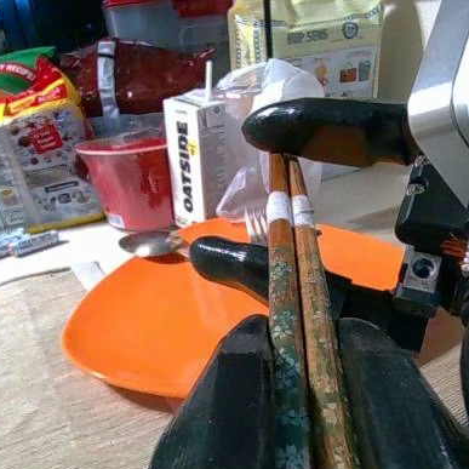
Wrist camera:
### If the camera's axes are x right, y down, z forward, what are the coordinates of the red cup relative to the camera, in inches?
-4.8, -4.5, 17.9

